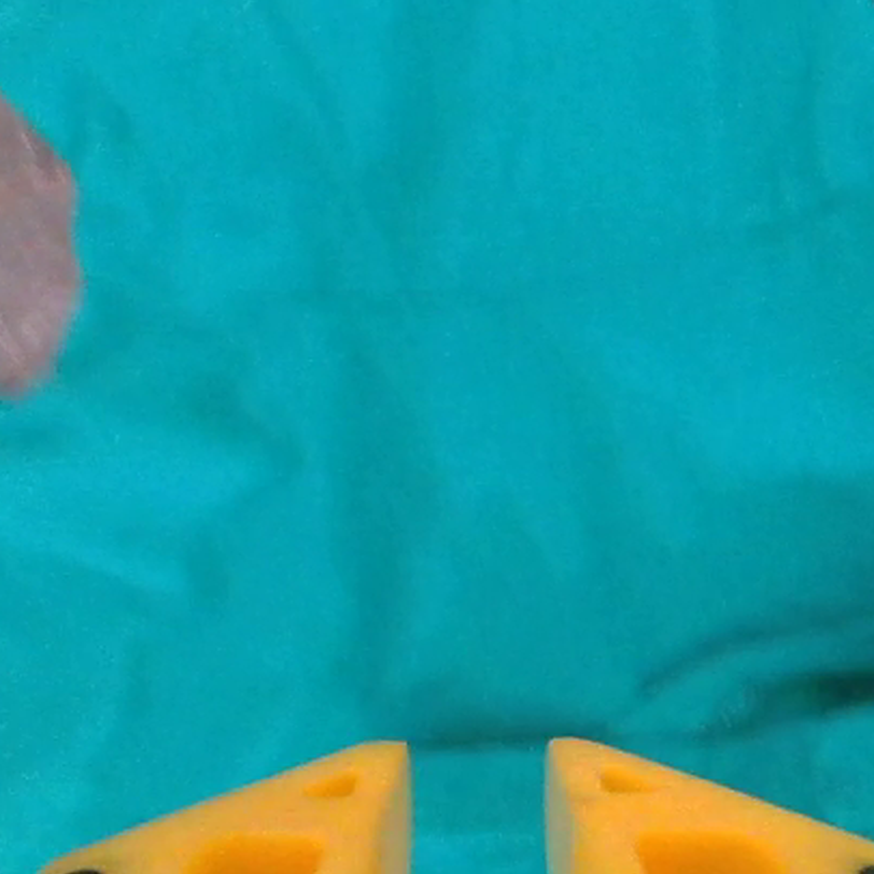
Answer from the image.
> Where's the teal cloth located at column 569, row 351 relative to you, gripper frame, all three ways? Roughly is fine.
Right by 2 cm; up by 2 cm; forward by 9 cm
